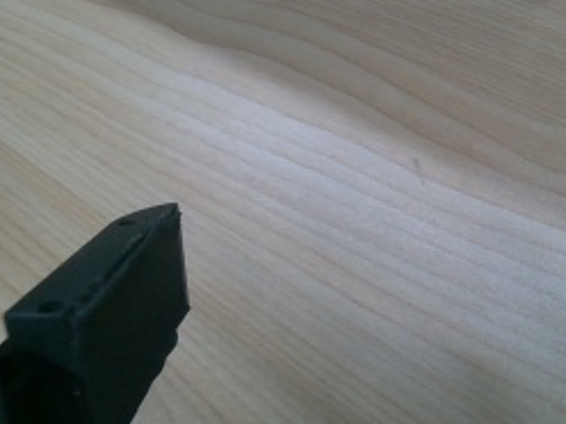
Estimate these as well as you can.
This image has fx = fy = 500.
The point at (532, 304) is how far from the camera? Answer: 126 mm.
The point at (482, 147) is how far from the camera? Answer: 150 mm.
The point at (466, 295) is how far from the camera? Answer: 130 mm.
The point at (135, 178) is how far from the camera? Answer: 159 mm.
